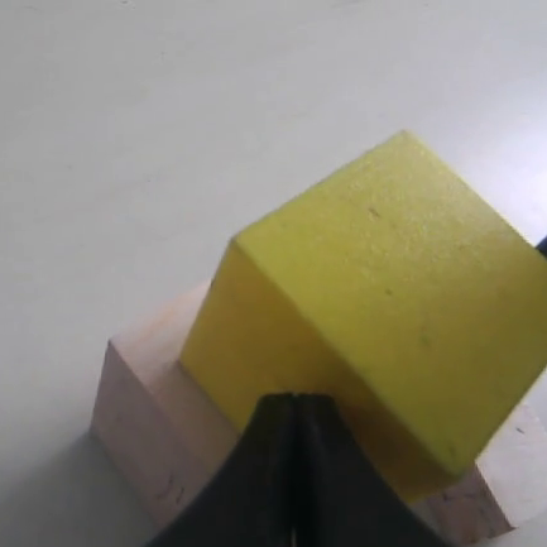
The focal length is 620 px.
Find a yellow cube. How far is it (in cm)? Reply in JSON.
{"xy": [385, 293], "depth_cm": 11.5}
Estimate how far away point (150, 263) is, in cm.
26.8
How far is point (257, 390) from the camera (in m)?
0.138
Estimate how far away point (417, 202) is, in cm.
12.8
